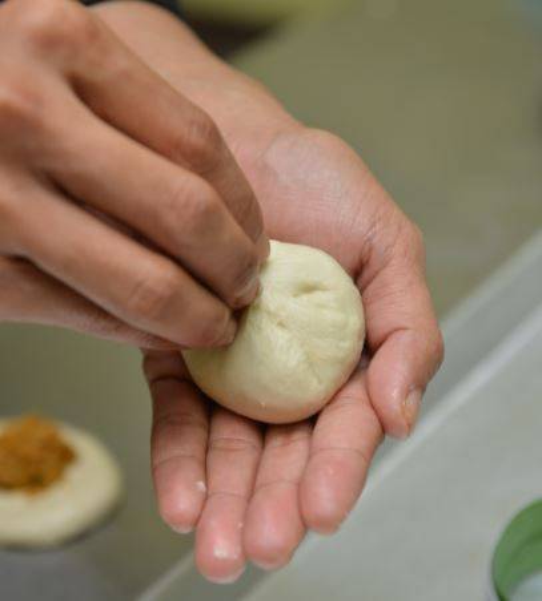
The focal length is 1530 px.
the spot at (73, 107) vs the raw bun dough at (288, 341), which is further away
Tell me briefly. The raw bun dough at (288, 341), I'd say.
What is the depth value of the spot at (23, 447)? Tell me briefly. 64.0 centimetres, roughly.
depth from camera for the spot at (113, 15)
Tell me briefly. Around 61.5 centimetres.
